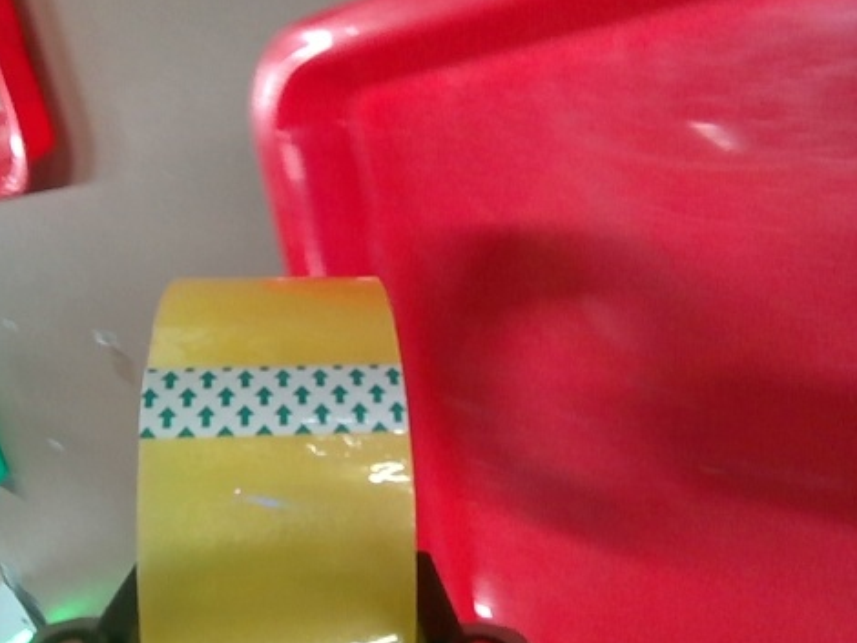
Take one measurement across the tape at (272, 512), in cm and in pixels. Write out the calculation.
Real size ≈ 5.0 cm
Edges: (137, 517), (413, 517)
Size in the image = 413 - 137 = 276 px
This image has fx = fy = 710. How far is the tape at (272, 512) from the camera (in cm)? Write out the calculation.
Distance = focal length * real size / size in the image = 710 * 5.0 / 276 = 12.9 cm
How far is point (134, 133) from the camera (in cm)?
38.4
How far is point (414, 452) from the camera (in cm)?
31.0
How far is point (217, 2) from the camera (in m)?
0.30
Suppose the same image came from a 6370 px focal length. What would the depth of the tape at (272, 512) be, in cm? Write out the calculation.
Distance = focal length * real size / size in the image = 6370 * 5.0 / 276 = 115.4 cm
